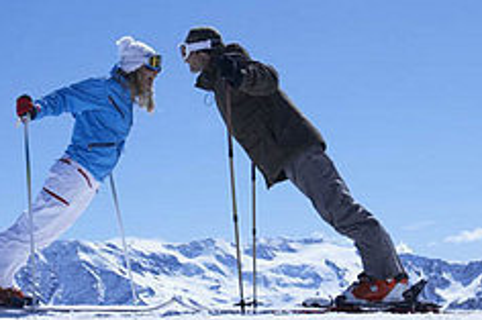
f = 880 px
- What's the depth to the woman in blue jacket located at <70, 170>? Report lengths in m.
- 4.57 meters
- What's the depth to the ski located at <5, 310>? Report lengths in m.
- 4.24 meters
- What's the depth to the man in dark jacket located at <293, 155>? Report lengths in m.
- 4.26 meters
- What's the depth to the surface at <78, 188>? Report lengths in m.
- 4.59 meters
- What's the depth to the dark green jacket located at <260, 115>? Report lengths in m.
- 4.40 meters
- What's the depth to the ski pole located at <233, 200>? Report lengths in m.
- 5.15 meters
